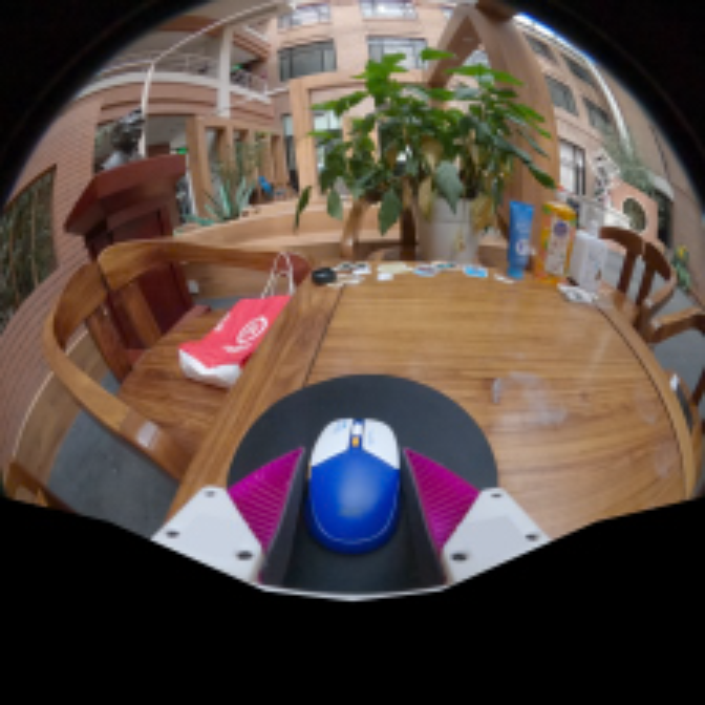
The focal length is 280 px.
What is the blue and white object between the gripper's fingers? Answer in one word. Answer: Mouse
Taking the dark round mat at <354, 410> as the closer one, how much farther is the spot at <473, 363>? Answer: Approximately 0.043 m
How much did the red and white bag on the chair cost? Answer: The photo doesn't show what the bag cost, so I can't tell.
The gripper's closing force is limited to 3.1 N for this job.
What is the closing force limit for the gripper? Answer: 3.1 N
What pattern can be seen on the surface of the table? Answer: The table has a brown wood grain pattern.
